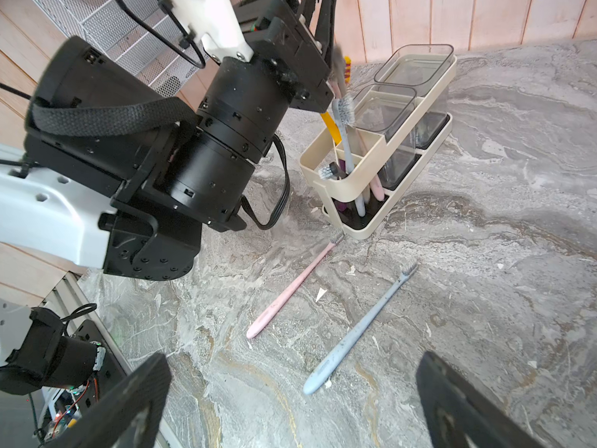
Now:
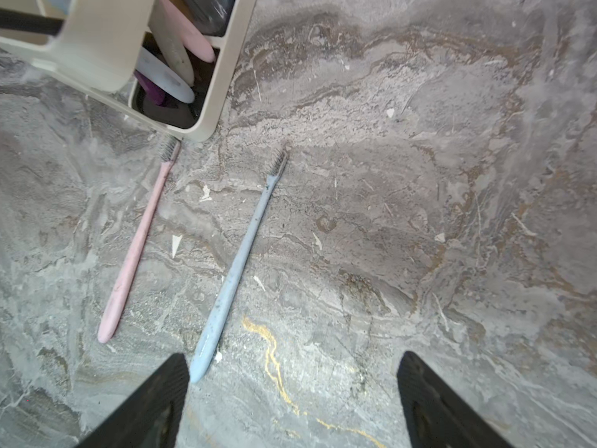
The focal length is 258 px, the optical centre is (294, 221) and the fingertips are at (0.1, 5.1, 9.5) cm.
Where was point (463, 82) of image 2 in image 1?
[560, 265]
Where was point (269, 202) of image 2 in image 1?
[397, 291]
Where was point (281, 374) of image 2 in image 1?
[376, 419]
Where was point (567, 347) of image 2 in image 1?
out of view
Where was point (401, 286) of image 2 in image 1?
[494, 389]
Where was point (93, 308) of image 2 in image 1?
[248, 313]
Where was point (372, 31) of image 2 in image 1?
[493, 215]
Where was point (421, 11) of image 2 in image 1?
[531, 215]
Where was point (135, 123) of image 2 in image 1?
[317, 216]
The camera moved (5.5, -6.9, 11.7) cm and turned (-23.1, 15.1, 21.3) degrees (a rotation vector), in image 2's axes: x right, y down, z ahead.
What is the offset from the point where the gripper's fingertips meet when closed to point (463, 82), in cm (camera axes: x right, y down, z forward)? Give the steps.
Match in image 1: (560, 265)
Lens distortion: small, but non-square pixels can throw off triangulation
Depth by eye ≈ 17.2 cm
Right of the camera ≈ 11.3 cm
Down from the camera ≈ -8.7 cm
From the fingertips = (right, down, depth) − fingertips = (11.3, -8.7, 17.2) − (0.1, 5.1, 9.5) = (11.2, -13.8, 7.7) cm
Between the fingers? no
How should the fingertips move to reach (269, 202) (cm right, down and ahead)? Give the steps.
Match in image 1: (397, 291)
Lens distortion: small
With the camera's turn undone = (397, 291) rotated by (23.1, -15.1, -21.3) degrees = (323, 159)
Disparity in x = 323 − 269 = 54 px
Pixels from centre = 323 − 294 = 29 px
Depth = (focal length × move right − pixels from centre × move ahead) ÷ disparity = (258 × 5.5 − 29 × 11.7) ÷ 54 = (1419 − 339.3) ÷ 54 = 1079.7 ÷ 54 = 20.0 cm
Right of the camera = (x − centre x) × depth ÷ focal length = (269 − 294) × 20.0 ÷ 258 = -1.9 cm
Down from the camera = (y − centre y) × depth ÷ focal length = (202 − 221) × 20.0 ÷ 258 = -1.5 cm
From the fingertips = (right, down, depth) − fingertips = (-1.9, -1.5, 20.0) − (0.1, 5.1, 9.5) = (-2.0, -6.6, 10.5) cm
Between the fingers? no
